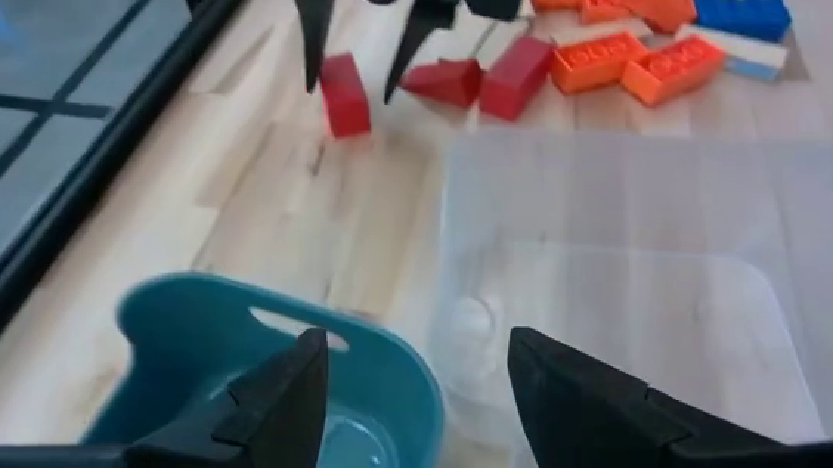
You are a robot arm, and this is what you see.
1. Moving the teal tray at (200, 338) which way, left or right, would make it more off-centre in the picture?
left
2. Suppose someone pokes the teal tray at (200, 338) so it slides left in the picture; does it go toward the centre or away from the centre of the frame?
away from the centre
